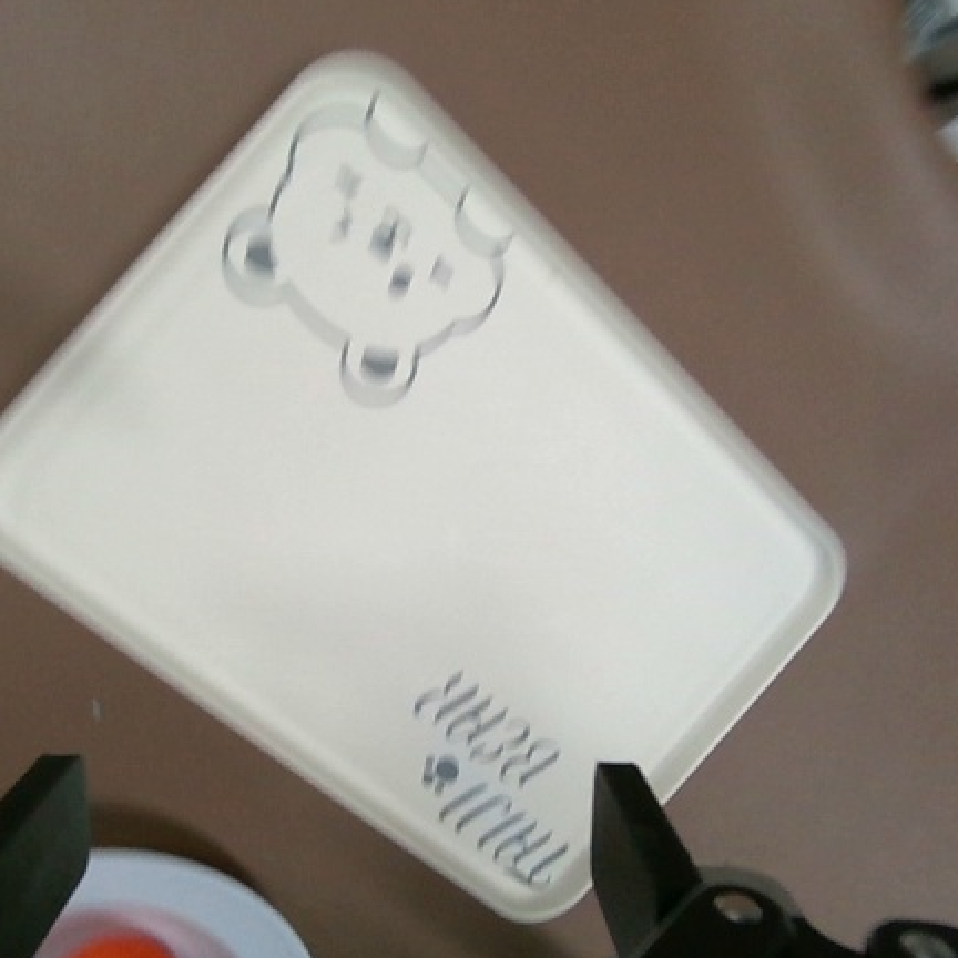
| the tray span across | 38.4cm |
